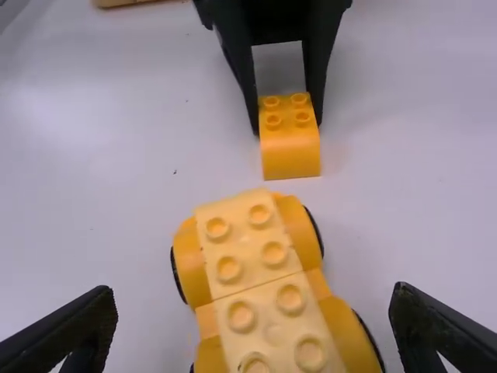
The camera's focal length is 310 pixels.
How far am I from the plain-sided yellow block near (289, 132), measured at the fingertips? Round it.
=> Around 10 centimeters
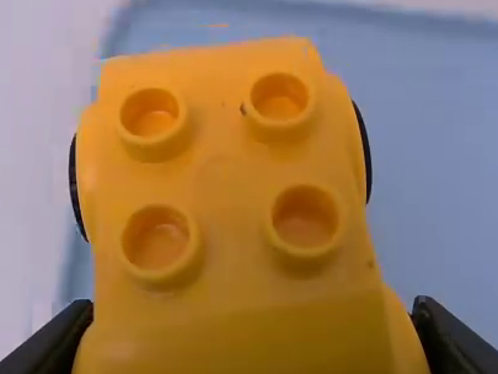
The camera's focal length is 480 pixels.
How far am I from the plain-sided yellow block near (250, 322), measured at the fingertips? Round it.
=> Around 3 centimeters
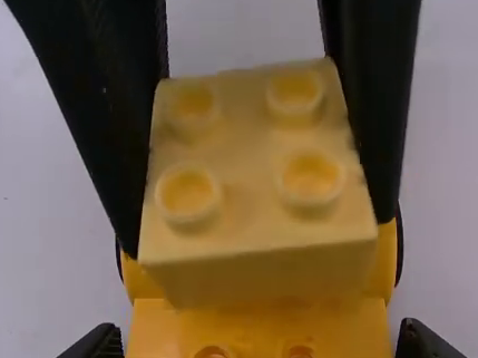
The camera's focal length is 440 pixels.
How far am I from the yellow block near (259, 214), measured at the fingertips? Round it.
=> Around 4 centimeters
